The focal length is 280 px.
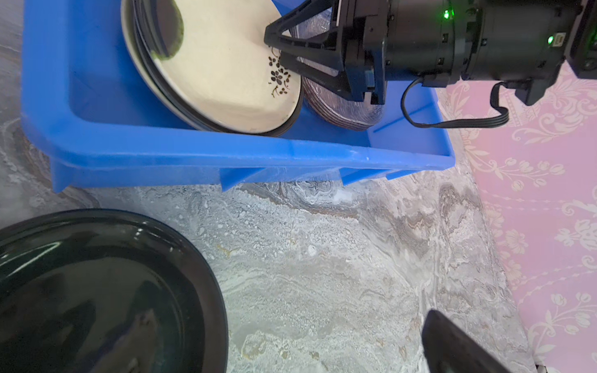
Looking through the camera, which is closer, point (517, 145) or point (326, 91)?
point (326, 91)

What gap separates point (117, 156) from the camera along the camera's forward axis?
0.09 metres

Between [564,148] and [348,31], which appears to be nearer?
[348,31]

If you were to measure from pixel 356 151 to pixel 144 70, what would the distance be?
0.15 m

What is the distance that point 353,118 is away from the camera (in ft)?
1.06

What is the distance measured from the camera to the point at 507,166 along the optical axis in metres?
0.68

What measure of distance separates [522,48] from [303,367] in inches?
10.51

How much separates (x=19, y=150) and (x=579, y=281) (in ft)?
2.89

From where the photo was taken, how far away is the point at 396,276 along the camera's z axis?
35.8cm

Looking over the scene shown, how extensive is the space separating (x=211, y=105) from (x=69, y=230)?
0.12 metres

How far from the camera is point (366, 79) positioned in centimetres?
21.2

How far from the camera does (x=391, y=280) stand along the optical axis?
0.35 meters

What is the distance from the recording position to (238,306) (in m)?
0.21

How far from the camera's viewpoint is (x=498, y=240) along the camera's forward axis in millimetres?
694

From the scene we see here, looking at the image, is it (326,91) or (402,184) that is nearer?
(326,91)

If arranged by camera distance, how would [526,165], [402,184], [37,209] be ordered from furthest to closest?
[526,165]
[402,184]
[37,209]

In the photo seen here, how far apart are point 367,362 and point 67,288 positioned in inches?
10.36

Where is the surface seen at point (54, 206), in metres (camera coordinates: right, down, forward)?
(-0.140, 0.010, 0.154)

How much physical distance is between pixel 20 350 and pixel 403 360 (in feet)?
1.10

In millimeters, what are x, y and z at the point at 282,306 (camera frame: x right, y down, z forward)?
(-14, 93, 237)

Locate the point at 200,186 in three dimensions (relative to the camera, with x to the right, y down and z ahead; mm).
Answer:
(-77, -1, 215)

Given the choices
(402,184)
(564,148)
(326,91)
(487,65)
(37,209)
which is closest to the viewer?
(37,209)

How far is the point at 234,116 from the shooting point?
0.22 metres
